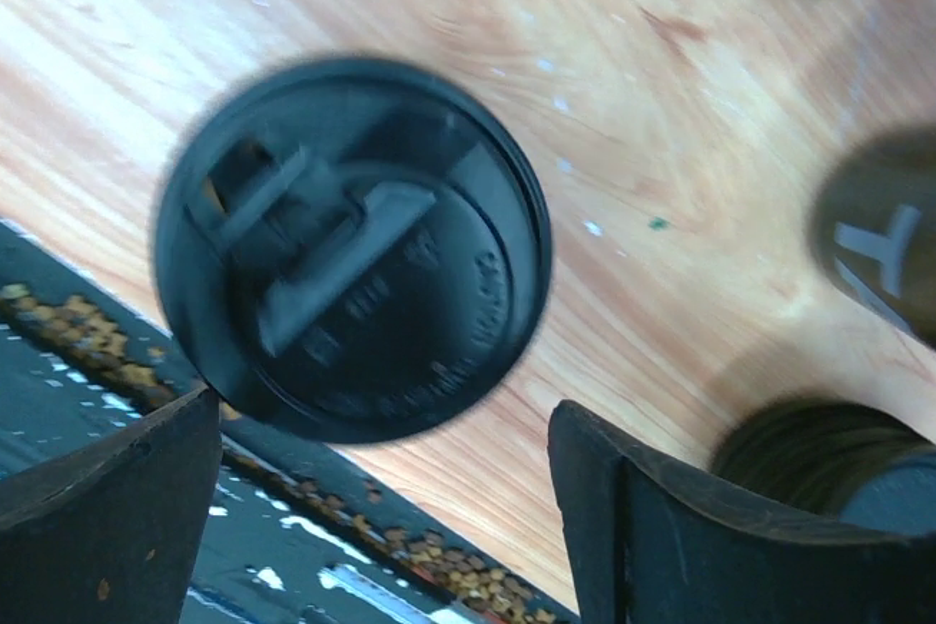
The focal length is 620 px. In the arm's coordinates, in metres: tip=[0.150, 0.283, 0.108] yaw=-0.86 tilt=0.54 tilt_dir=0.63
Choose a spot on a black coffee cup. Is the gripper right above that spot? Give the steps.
Black coffee cup: pixel (916, 216)
Going straight down, the gripper lands at: (382, 405)
Offset right in the image: about 0.155 m
Offset up in the image: about 0.038 m
Image right, in the arm's axes = (cos(yaw), sin(yaw)) = (cos(-0.86), sin(-0.86)) = (0.652, -0.758)
Image up, in the arm's axes = (-sin(yaw), cos(yaw)) = (0.758, 0.652)
Move = offset right * image right + offset up * image up = 0.155 * (0.652, -0.758) + 0.038 * (0.758, 0.652) = (0.130, -0.093) m
New position = tip + move = (0.150, 0.283) + (0.130, -0.093) = (0.280, 0.190) m
Length of the move = sqrt(0.130^2 + (-0.093)^2) = 0.160 m
Lined up (within 0.02 m)? 0.160 >= 0.02, so no
